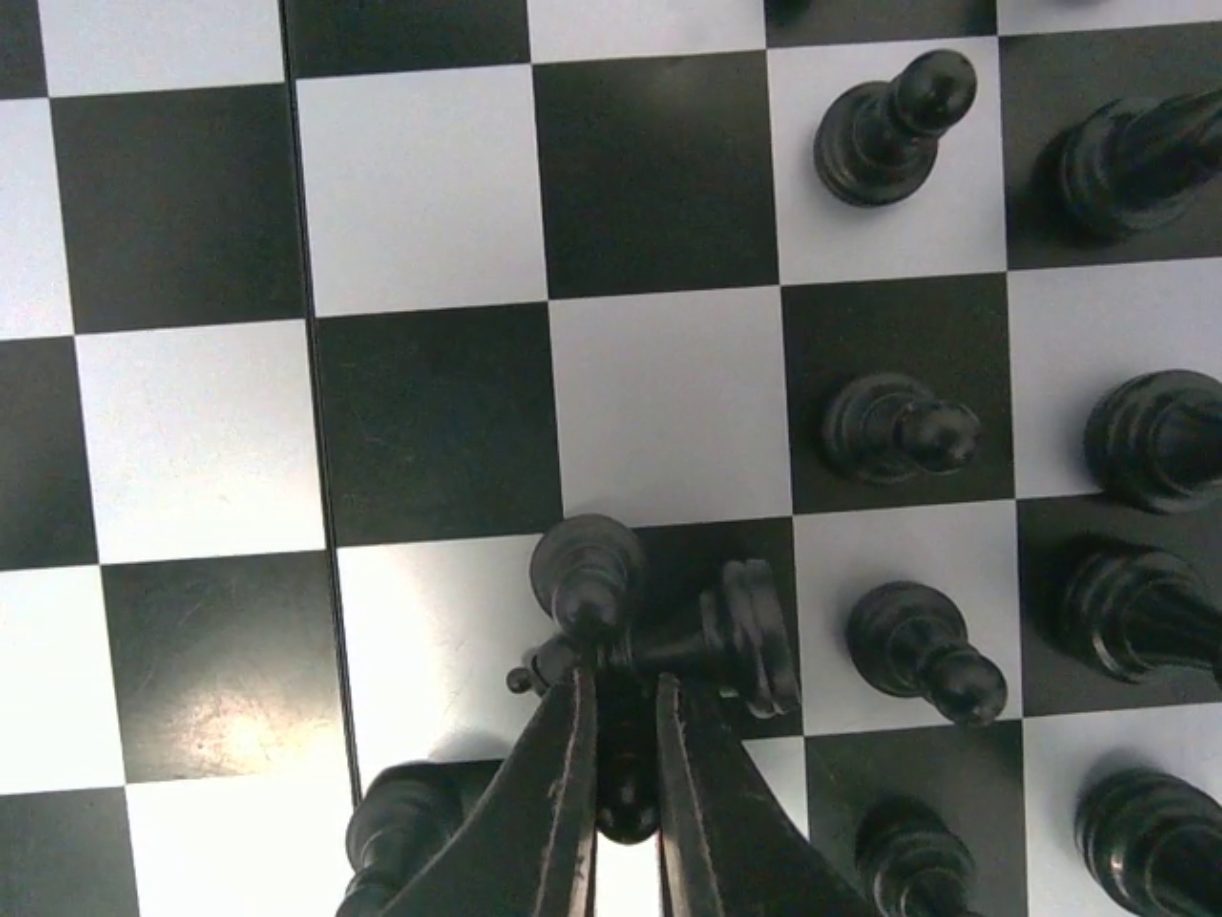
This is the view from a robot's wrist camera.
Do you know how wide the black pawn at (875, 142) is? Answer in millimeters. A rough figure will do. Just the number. 14
